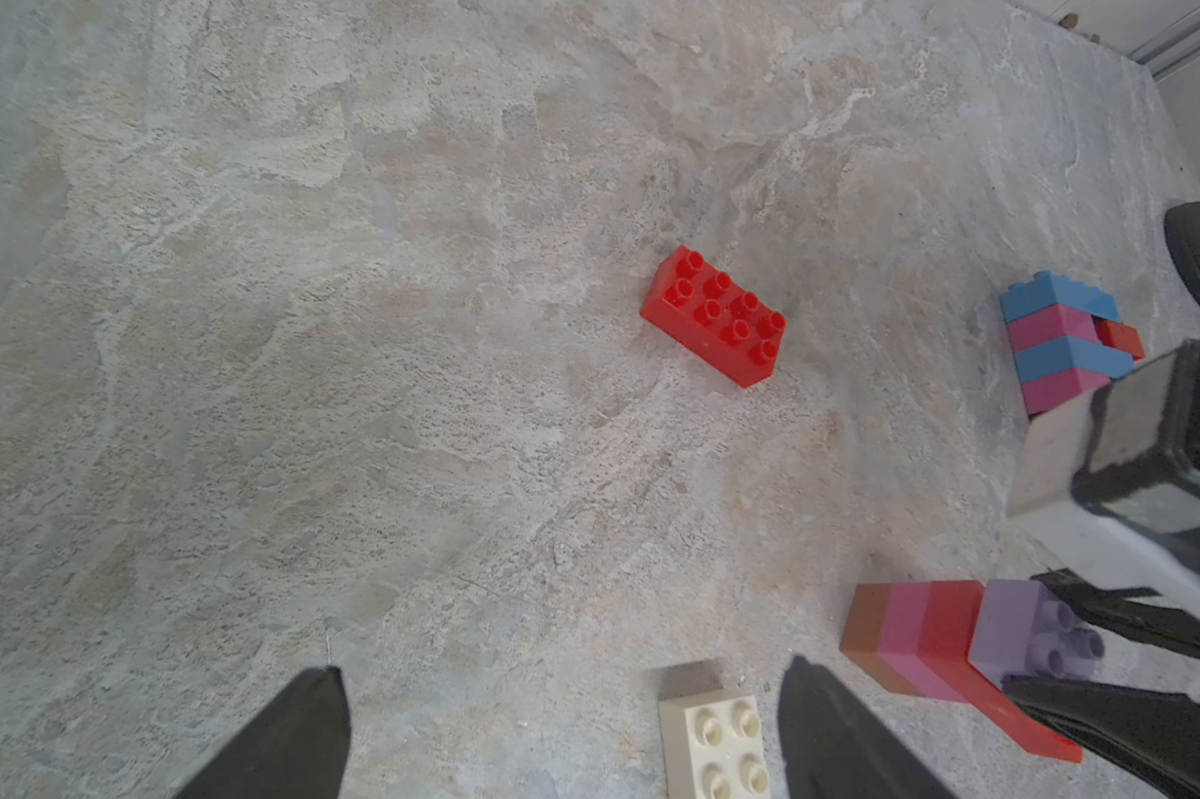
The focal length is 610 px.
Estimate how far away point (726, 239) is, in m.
0.308
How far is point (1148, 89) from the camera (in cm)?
59.5
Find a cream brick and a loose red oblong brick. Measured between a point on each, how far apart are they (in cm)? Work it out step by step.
Cream brick: at (714, 742), depth: about 21.1 cm
Loose red oblong brick: at (714, 317), depth: about 26.0 cm
Difference in the image plane: about 14.1 cm
Depth difference = 26.0 - 21.1 = 4.9 cm
Straight-line distance = sqrt(difference in the image plane^2 + depth difference^2) = sqrt(14.1^2 + 4.9^2) = 14.9 cm
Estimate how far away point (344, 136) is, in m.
0.244
